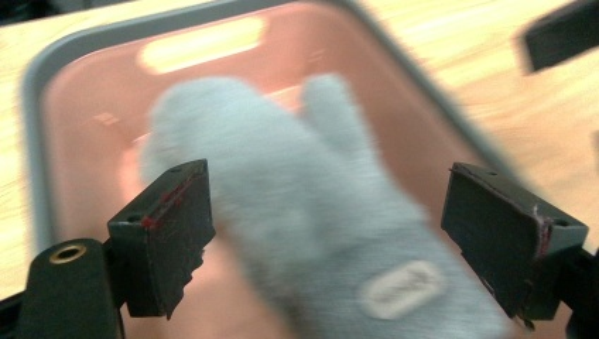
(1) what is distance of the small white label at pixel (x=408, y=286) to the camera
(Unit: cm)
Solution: 13.1cm
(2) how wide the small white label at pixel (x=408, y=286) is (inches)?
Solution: 0.7in
